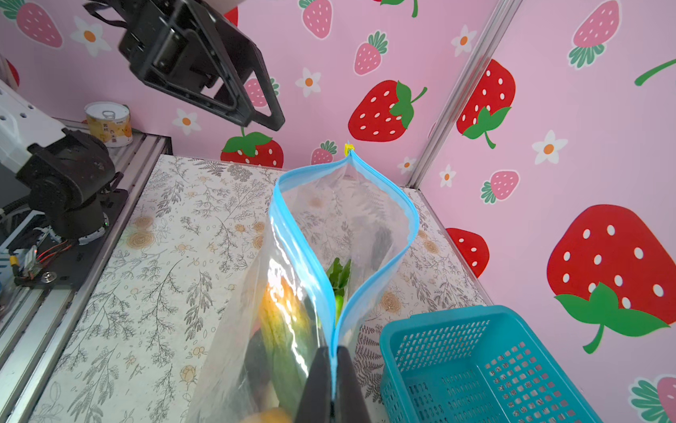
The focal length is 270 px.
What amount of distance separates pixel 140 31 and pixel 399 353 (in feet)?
1.398

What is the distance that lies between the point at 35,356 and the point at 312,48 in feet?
2.169

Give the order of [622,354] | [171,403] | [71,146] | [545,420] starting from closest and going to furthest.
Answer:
[171,403] → [71,146] → [545,420] → [622,354]

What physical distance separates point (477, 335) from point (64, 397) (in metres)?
0.546

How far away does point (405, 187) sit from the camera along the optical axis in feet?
2.875

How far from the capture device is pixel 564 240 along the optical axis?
506 millimetres

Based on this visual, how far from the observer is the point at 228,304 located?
406mm

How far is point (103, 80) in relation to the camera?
0.564 metres

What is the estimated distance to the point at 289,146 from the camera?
75.2cm

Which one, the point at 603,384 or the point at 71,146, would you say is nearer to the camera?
the point at 71,146

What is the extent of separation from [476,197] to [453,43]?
363 mm

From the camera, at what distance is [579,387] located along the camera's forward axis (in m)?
0.459

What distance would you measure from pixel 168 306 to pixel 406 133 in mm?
709

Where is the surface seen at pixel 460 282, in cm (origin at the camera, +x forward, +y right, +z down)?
(61.1, 27.4, 15.0)

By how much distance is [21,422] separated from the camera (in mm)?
266

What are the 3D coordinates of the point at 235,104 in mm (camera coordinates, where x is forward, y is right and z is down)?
(204, -79, -76)

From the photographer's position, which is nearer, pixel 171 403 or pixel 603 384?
pixel 171 403

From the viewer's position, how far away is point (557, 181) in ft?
1.724

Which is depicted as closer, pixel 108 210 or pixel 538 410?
pixel 538 410

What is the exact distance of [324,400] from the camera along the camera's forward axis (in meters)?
0.069

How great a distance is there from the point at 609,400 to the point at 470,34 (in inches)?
28.67

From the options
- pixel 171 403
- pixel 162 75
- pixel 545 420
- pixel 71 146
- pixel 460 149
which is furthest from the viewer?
pixel 460 149

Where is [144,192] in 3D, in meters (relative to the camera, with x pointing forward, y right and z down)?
(0.524, -0.383, -0.035)
